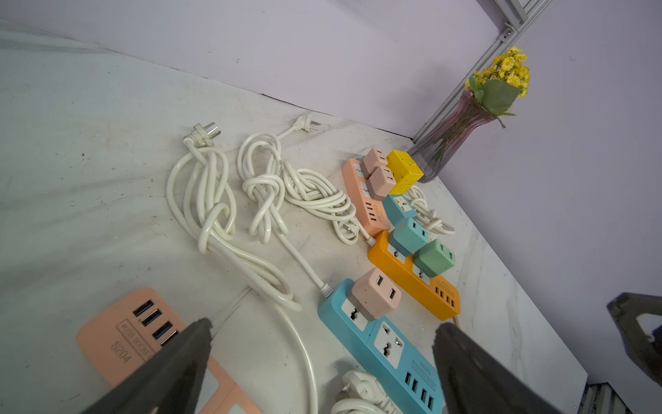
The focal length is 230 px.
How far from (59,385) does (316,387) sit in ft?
0.638

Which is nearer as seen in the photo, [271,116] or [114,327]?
[114,327]

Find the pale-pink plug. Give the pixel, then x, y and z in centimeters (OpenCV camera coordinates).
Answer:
(374,294), at (5.4, 9.4, 25.7)

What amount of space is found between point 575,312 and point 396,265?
0.516m

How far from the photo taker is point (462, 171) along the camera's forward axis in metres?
0.732

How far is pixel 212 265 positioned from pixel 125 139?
190 mm

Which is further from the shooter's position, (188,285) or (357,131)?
(357,131)

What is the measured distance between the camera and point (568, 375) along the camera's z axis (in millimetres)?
459

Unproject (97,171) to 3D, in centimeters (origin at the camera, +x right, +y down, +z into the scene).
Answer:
(-24.5, -3.3, 24.9)

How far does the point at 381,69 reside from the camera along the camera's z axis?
573mm

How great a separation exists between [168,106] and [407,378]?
47.0 centimetres

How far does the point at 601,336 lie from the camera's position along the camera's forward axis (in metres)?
0.503

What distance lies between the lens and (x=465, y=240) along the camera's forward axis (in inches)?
23.10

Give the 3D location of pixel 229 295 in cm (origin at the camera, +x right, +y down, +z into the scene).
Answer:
(-10.0, 8.9, 24.2)

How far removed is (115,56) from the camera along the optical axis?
0.362m

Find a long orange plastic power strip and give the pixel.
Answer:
[401, 283]

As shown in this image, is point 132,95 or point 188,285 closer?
point 188,285

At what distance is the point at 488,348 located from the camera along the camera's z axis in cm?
39.0

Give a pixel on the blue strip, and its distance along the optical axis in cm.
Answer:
(379,343), 26.2 cm

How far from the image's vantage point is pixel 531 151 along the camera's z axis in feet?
1.976
